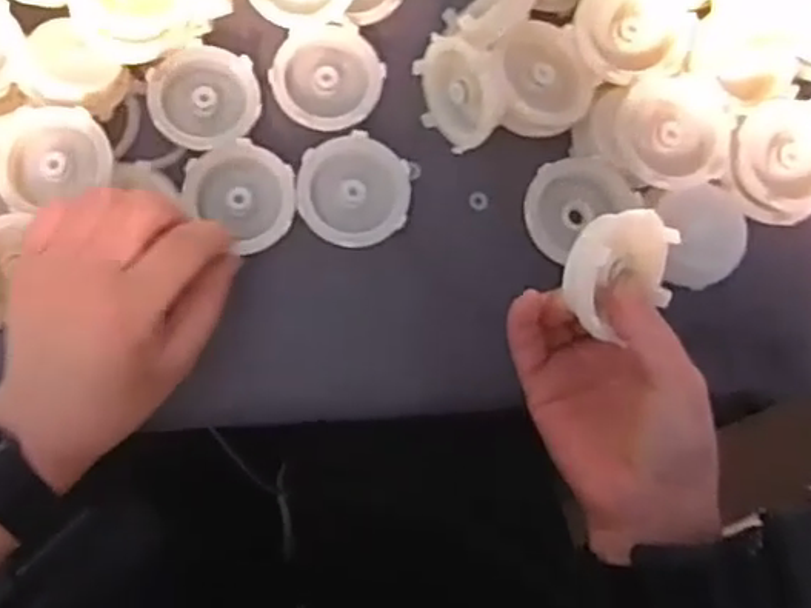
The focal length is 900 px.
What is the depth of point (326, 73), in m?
0.44
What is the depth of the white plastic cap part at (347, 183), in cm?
44.4
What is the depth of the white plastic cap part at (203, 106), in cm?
44.7
